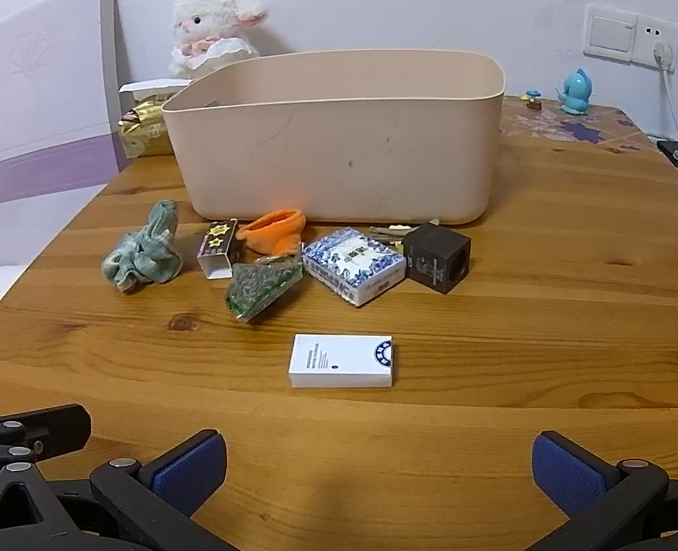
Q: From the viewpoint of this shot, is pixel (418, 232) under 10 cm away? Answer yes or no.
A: No
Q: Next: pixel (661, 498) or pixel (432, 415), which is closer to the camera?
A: Pixel (661, 498)
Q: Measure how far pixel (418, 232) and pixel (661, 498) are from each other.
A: 27.9 cm
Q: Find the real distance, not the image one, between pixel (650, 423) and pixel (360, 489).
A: 16.9 cm
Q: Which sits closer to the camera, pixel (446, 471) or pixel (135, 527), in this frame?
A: Pixel (135, 527)
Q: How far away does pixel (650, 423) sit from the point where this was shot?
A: 22.2 cm
